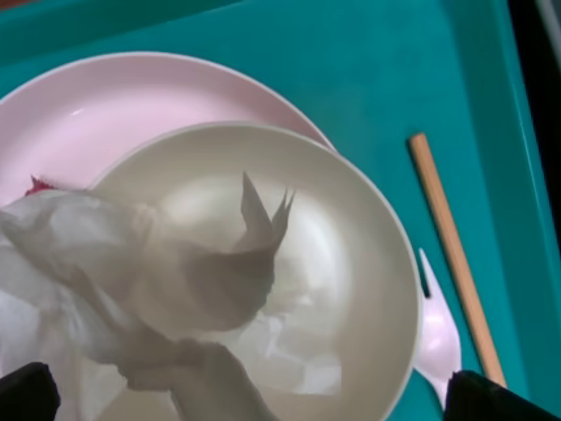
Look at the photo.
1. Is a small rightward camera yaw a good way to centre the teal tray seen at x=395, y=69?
yes
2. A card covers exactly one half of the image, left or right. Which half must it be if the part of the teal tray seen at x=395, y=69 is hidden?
right
